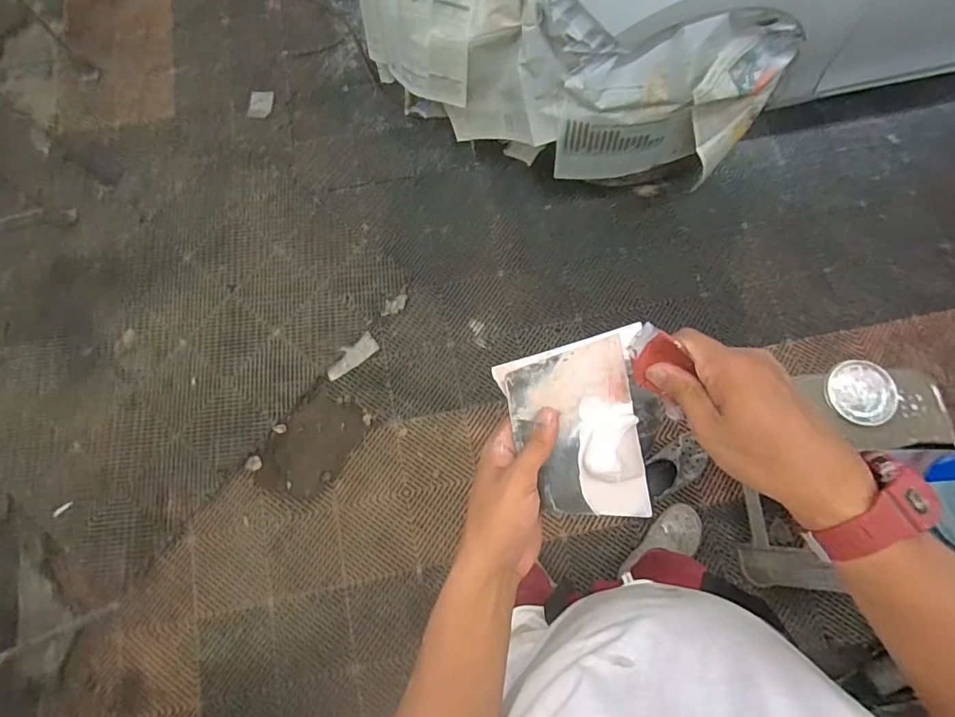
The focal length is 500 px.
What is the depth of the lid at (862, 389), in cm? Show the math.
Opposite edges: (825, 394), (899, 395)
True size ≈ 17.7 cm
Size in pixels = √((899 - 825)² + (395 - 394)²) = 74 px
Distance = focal length × true size / size in pixels = 500 × 17.7 / 74 = 119.6 cm
